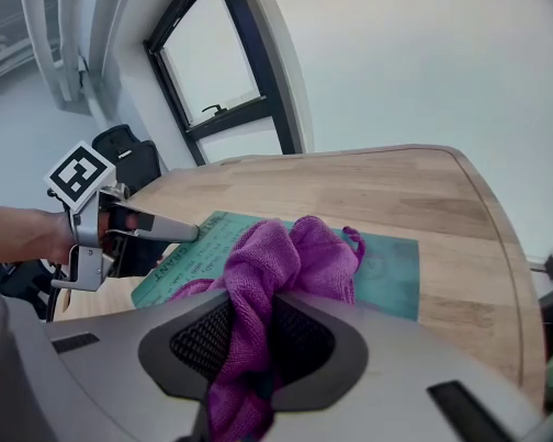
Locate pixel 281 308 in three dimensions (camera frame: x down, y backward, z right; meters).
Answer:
(0.052, -0.093, 0.004)

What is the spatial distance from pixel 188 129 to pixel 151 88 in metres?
0.434

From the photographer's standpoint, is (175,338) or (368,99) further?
(368,99)

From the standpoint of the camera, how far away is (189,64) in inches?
28.02

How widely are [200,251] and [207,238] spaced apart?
0.87 inches

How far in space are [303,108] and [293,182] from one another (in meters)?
0.588

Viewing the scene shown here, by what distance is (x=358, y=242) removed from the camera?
0.464 ft

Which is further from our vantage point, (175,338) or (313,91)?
(313,91)

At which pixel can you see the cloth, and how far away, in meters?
(284, 257), 0.106 meters

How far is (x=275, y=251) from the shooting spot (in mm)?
105

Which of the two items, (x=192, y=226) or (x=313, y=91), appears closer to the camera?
(x=192, y=226)

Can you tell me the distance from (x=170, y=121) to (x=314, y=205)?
135.8 centimetres

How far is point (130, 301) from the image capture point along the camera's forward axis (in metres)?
0.181

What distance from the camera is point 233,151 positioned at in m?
1.036

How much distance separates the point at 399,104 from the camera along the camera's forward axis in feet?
1.531

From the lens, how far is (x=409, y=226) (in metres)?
0.168

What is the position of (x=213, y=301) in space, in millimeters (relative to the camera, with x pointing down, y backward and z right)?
(45, -83, -34)

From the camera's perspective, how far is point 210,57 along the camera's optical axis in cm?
64.1
